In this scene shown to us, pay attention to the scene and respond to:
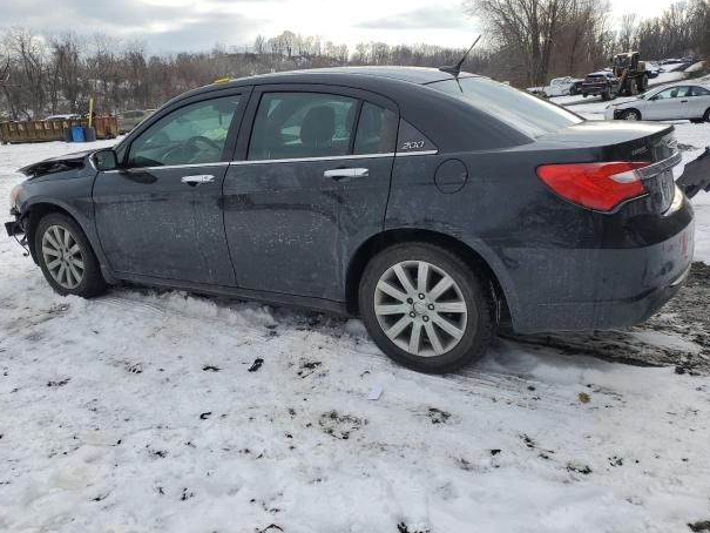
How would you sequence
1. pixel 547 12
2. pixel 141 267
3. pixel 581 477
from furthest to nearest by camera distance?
pixel 547 12 → pixel 141 267 → pixel 581 477

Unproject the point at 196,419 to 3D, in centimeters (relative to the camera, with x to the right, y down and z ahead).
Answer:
(-82, 79, 294)

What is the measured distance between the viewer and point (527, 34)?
192ft

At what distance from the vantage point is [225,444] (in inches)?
107

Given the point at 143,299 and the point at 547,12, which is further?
the point at 547,12

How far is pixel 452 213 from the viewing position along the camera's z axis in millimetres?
2949

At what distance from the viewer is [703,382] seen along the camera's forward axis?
10.0 feet

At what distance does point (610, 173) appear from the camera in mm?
2673

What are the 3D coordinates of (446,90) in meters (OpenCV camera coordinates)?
(0.53, -1.02, 3.30)

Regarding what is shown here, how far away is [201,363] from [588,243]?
2335 mm

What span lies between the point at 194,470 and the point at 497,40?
64.9 meters

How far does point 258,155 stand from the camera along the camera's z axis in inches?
142

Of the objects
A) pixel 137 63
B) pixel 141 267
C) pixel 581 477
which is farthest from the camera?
pixel 137 63

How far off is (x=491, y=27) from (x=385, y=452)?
209 ft

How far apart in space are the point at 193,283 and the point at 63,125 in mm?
31885

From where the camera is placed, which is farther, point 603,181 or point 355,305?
point 355,305

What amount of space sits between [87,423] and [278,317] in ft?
5.02

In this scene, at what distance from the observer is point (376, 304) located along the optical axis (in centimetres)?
332

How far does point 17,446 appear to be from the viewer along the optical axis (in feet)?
9.07

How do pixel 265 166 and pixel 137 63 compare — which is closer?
pixel 265 166

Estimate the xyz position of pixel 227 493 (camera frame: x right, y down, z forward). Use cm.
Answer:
(-54, 96, 241)

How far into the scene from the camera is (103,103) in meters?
68.5

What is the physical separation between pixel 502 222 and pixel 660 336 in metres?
1.53
